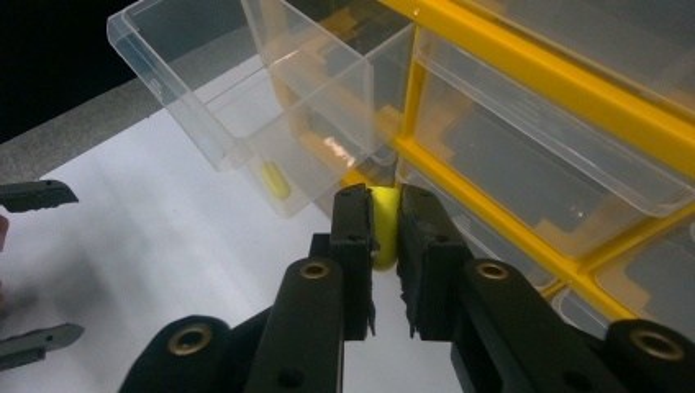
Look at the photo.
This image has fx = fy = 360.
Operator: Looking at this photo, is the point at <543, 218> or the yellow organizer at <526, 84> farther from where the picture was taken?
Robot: point at <543, 218>
